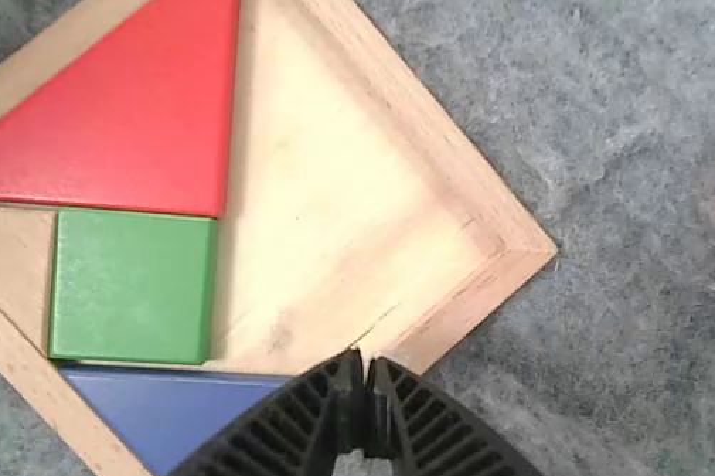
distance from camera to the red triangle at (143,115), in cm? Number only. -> 15.8
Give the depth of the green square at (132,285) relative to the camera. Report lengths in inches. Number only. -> 6.1
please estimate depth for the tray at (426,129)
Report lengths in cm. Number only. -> 16.9
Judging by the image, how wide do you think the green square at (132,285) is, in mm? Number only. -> 37
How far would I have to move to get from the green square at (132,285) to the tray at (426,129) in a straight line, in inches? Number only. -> 3.3
